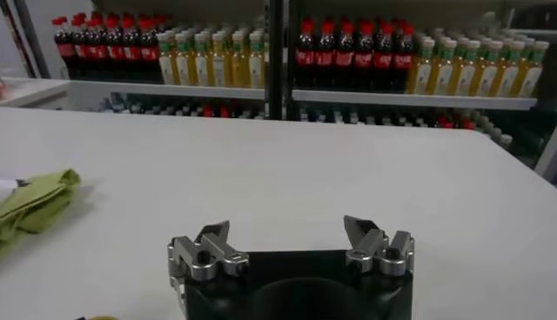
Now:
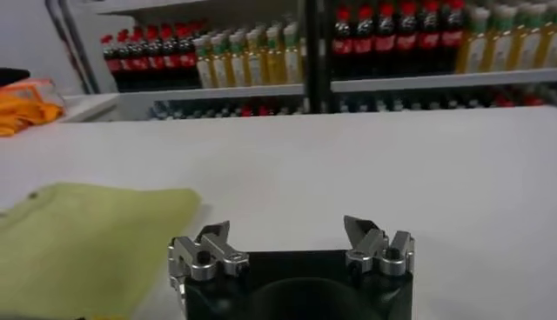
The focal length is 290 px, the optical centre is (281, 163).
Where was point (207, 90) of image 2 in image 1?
[168, 86]
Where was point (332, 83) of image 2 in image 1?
[293, 91]
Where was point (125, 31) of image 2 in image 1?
[82, 15]
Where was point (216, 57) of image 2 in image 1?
[179, 54]
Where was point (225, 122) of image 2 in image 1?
[182, 120]
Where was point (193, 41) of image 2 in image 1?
[157, 35]
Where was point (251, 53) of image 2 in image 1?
[215, 54]
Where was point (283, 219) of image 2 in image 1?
[228, 218]
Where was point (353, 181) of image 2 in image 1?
[299, 185]
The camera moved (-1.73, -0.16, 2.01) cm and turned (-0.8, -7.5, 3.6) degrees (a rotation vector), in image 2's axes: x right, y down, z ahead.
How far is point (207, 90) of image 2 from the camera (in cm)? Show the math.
Match in image 1: (168, 86)
Lens distortion: small
With the camera's turn undone = (168, 86) rotated by (0.8, 7.5, -3.6) degrees = (205, 91)
Shift in x = 205 - 207 = -2 px, too small to triangulate
Depth ≈ 117.4 cm
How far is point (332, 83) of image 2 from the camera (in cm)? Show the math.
Match in image 1: (293, 91)
Lens distortion: small
With the camera's turn undone = (293, 91) rotated by (0.8, 7.5, -3.6) degrees = (327, 84)
Shift in x = 327 - 332 = -5 px, too small to triangulate
Depth ≈ 104.8 cm
